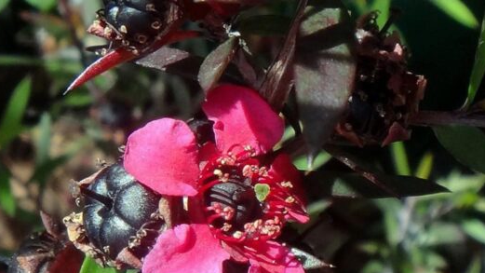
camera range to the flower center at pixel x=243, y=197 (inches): 3.5
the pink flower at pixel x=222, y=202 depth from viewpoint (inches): 3.5
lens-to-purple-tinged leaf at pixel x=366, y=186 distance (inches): 3.6
